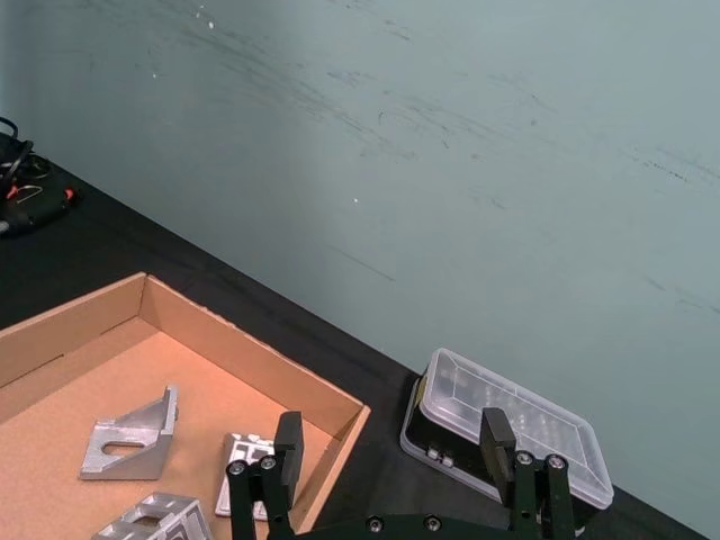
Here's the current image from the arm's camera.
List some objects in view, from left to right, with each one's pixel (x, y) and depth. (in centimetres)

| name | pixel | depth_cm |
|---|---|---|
| cardboard box | [114, 350] | 31.1 |
| gray metal bracket | [150, 428] | 25.8 |
| gray metal bracket | [251, 448] | 25.3 |
| clear plastic storage box | [452, 395] | 34.2 |

